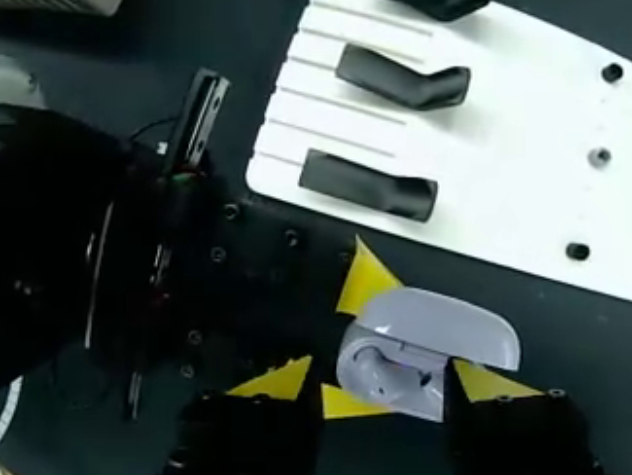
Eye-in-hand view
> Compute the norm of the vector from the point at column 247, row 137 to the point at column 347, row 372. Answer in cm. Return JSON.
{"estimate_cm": 16.7}
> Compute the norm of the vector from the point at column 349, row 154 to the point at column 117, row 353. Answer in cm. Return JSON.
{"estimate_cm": 15.8}
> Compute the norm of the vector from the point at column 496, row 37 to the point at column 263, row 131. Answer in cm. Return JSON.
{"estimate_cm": 15.3}
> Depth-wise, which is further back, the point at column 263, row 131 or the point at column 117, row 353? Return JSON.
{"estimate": "point at column 263, row 131"}
